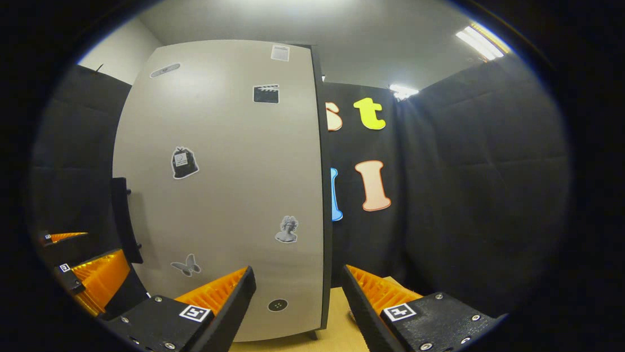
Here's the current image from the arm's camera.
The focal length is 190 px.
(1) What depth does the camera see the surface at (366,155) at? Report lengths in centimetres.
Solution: 100 centimetres
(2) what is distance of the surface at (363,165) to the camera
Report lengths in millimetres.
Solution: 974 millimetres
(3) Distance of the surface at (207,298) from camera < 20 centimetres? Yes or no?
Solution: yes
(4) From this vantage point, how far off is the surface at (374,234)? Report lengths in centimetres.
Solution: 88 centimetres
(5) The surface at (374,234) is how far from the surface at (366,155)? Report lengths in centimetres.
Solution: 50 centimetres
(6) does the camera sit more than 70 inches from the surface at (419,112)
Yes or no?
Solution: no
